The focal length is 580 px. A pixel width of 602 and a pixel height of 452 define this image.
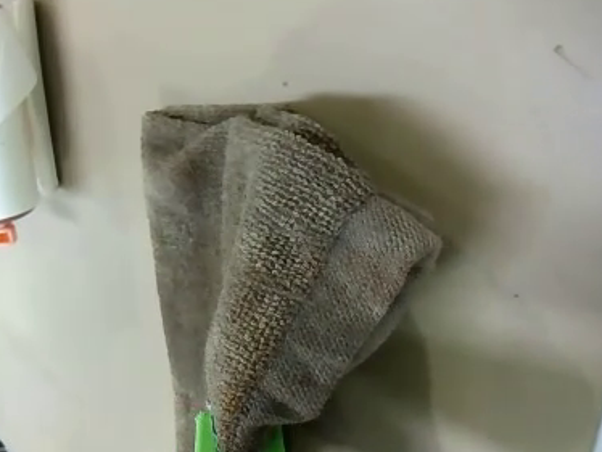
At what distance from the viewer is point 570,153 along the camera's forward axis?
131 millimetres

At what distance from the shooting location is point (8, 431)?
53.7 centimetres

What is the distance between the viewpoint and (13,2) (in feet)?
0.87

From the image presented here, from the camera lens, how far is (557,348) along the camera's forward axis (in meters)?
0.14

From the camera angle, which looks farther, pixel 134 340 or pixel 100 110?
pixel 134 340

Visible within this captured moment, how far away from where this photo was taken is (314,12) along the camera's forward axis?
16.9cm

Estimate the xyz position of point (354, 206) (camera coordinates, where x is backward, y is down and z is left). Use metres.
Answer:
(-0.126, -0.004, -0.012)

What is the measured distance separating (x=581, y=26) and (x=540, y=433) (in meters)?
0.11

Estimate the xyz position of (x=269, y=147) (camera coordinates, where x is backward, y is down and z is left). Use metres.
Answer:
(-0.132, -0.018, 0.007)

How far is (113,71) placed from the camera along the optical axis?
0.24 meters

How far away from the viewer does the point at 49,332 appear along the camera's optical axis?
1.220ft

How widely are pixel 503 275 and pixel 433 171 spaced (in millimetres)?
34

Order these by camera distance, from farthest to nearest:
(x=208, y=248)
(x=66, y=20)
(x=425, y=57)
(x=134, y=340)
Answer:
1. (x=134, y=340)
2. (x=66, y=20)
3. (x=208, y=248)
4. (x=425, y=57)

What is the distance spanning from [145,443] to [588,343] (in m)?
0.26

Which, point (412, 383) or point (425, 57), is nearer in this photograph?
point (425, 57)

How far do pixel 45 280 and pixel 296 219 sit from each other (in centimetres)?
28.1

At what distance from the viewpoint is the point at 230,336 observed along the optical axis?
0.404 feet

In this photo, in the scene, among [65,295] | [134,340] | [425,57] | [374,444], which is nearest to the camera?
[425,57]

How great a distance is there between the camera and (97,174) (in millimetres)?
272

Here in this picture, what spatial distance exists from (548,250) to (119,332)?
9.07 inches

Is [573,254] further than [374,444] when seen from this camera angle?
No

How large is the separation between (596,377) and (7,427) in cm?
57.3

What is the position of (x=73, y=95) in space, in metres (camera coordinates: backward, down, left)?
(-0.269, -0.066, 0.110)
